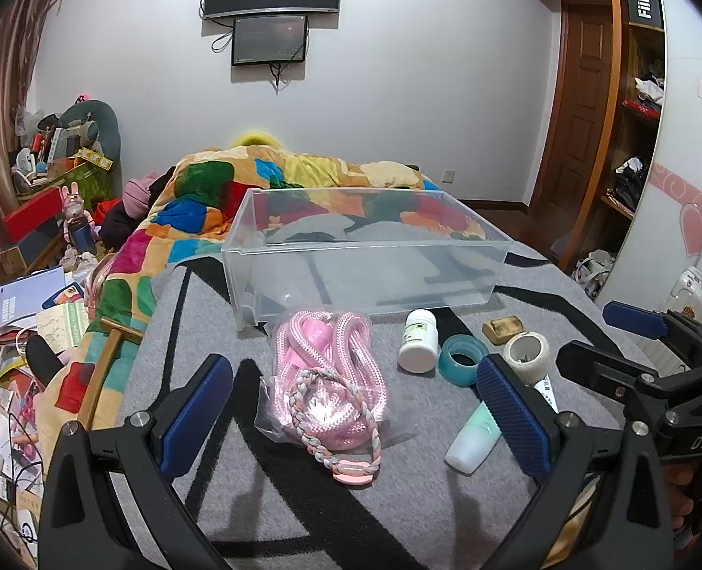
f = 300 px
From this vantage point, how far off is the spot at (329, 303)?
~24.7 cm
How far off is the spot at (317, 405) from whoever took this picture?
~15.4 cm
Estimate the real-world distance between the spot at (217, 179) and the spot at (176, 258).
~26.1 cm
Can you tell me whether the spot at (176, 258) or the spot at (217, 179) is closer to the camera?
the spot at (176, 258)
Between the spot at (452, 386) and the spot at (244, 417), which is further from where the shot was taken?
the spot at (452, 386)
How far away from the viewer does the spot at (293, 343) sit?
~20.1 cm
